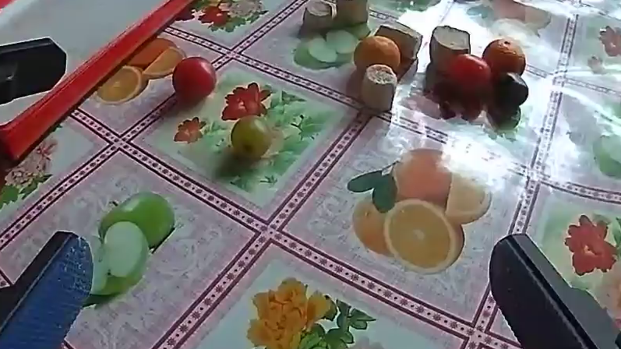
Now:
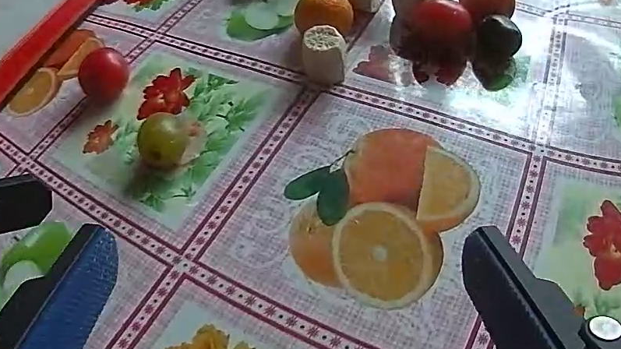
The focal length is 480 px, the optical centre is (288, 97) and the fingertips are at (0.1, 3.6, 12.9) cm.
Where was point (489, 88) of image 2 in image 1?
[500, 128]
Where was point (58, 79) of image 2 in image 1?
[143, 77]
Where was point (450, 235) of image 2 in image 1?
[470, 227]
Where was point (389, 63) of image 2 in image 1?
[425, 100]
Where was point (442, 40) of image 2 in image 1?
[468, 88]
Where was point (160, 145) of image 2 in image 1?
[252, 140]
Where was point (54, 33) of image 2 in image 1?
[139, 38]
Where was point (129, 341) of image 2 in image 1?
[224, 288]
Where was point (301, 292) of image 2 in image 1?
[362, 258]
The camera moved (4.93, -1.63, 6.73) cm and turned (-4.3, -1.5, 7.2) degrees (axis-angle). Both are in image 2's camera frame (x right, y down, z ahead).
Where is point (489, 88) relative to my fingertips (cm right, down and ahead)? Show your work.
In image 1: (500, 128)
Lens distortion: too large to triangulate
Depth ≈ 24.5 cm
Right of the camera ≈ 10.9 cm
Down from the camera ≈ -0.5 cm
Offset = (right, down, depth) − fingertips = (10.9, -0.5, 24.5) − (0.1, 3.6, 12.9) = (10.8, -4.1, 11.6) cm
Between the fingers? no
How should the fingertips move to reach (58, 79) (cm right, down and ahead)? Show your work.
In image 1: (143, 77)
Lens distortion: too large to triangulate
Depth ≈ 29.8 cm
Right of the camera ≈ -15.6 cm
Down from the camera ≈ -1.2 cm
Offset = (right, down, depth) − fingertips = (-15.6, -1.2, 29.8) − (0.1, 3.6, 12.9) = (-15.7, -4.8, 16.9) cm
Between the fingers? no
